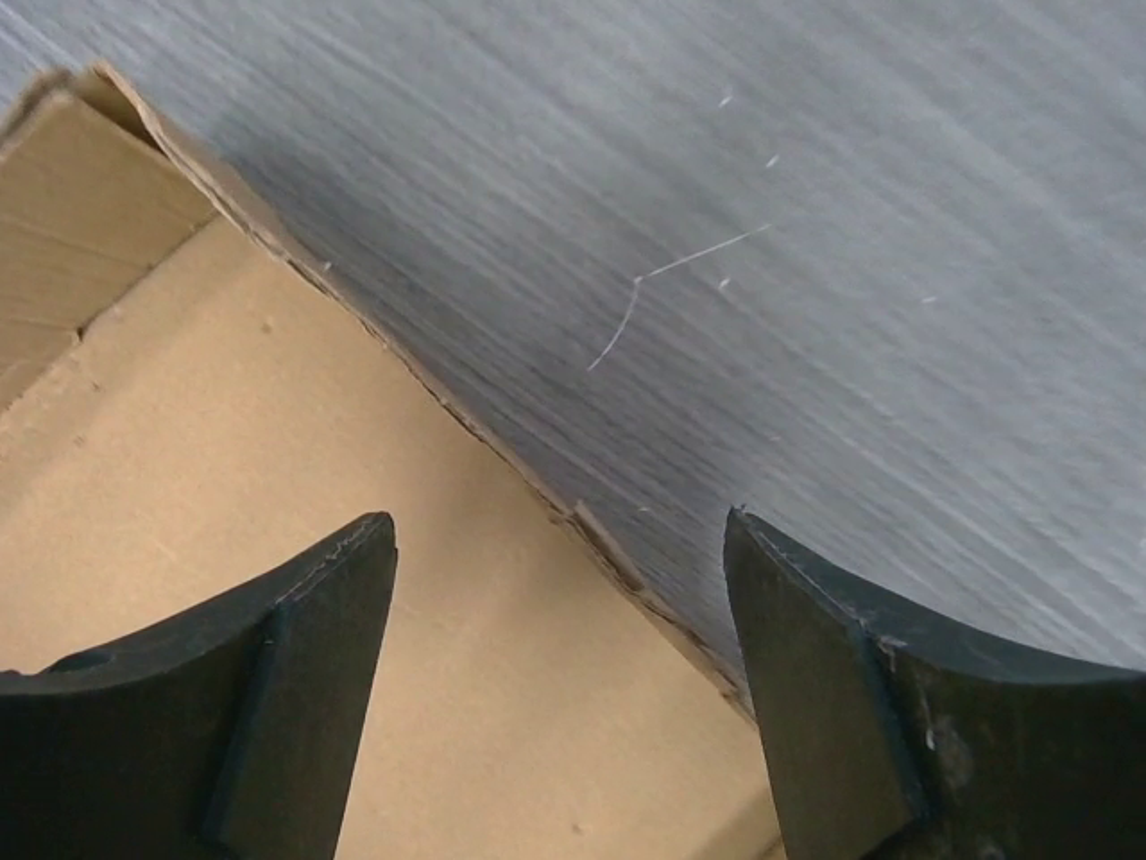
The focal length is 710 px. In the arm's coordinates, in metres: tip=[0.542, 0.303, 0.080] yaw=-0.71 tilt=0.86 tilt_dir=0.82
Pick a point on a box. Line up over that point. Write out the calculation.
Box: pixel (205, 416)
Where the gripper would land: (548, 499)
Offset right in the image ~ -0.096 m
Offset up in the image ~ 0.023 m
Image right, in the arm's axes = (cos(yaw), sin(yaw)) = (cos(-0.71), sin(-0.71)) = (0.758, -0.652)
Image up, in the arm's axes = (-sin(yaw), cos(yaw)) = (0.652, 0.758)
Move = offset right * image right + offset up * image up = -0.096 * (0.758, -0.652) + 0.023 * (0.652, 0.758) = (-0.058, 0.080) m
Goal = tip + move = (0.542, 0.303) + (-0.058, 0.080) = (0.484, 0.383) m
Distance to move = sqrt((-0.058)**2 + 0.080**2) = 0.099 m
Lined up before the move (within 0.02 m)? 0.099 >= 0.02, so no
